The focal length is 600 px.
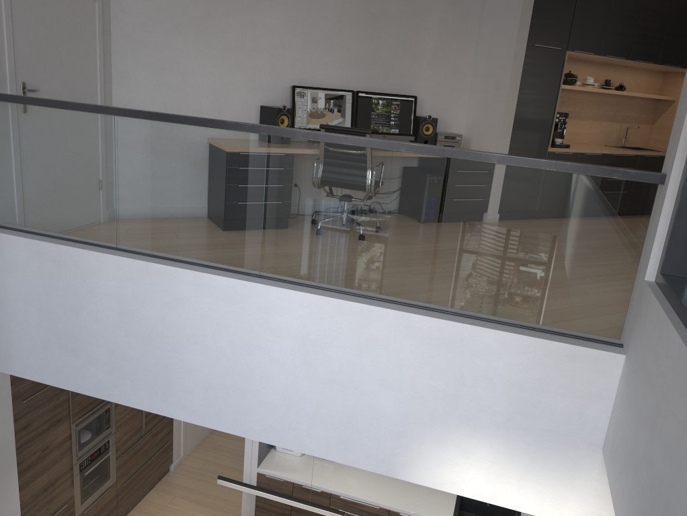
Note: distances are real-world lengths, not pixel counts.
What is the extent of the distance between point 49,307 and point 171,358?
95cm

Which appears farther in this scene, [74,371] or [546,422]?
[74,371]

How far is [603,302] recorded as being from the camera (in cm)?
305

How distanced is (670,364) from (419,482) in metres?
1.75

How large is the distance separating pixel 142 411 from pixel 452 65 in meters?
5.02

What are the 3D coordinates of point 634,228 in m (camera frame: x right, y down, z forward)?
(1.42, -0.14, 2.92)

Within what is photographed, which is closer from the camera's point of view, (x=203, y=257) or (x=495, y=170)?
(x=495, y=170)

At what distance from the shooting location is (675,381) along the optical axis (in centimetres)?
214

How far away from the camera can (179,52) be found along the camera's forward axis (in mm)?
5201

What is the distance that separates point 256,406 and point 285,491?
2.77 m

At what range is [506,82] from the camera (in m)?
6.28

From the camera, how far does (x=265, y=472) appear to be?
609 centimetres

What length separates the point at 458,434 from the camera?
132 inches

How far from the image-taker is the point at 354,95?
19.7ft

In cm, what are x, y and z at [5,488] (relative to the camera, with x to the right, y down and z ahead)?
(-263, 179, 463)

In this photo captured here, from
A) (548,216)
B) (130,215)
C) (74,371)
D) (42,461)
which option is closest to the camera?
(548,216)

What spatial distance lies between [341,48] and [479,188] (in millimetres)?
3366

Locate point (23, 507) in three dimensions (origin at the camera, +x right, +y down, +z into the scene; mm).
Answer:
(-2612, 2033, 4859)

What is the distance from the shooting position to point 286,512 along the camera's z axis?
614 centimetres

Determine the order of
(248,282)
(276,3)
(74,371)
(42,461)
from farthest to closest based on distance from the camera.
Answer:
(276,3) > (42,461) > (74,371) > (248,282)

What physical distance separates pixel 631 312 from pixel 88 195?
326 centimetres

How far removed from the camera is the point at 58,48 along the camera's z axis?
439 centimetres

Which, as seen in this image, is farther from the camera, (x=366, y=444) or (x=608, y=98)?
(x=608, y=98)
